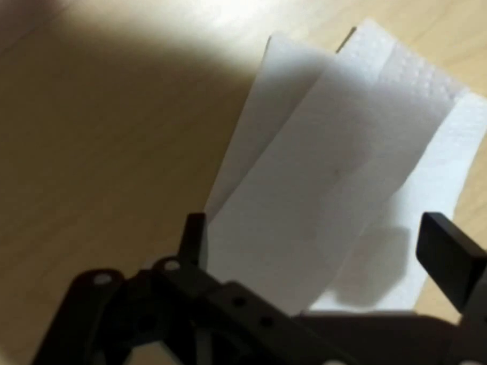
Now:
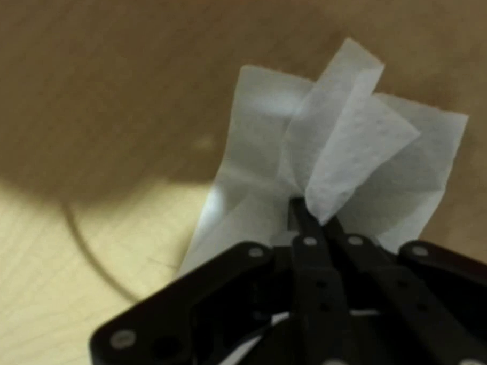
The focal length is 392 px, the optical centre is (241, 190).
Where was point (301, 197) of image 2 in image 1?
moved
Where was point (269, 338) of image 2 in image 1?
on the gripper
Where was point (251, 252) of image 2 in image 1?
on the gripper
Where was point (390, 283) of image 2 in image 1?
on the gripper
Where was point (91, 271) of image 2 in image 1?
out of view
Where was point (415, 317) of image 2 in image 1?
on the gripper
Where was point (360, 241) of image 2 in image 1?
on the gripper
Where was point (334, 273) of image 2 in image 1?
on the gripper
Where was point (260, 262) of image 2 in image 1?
on the gripper
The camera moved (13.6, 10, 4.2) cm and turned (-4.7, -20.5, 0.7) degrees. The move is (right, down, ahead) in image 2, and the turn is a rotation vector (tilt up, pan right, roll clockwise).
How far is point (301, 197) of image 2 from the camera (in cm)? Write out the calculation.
In image 1: it moved, so can't triangulate
Depth ~ 16.8 cm
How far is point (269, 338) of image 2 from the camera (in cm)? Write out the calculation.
In image 1: it moves with the camera, so can't triangulate
Depth ~ 8.9 cm
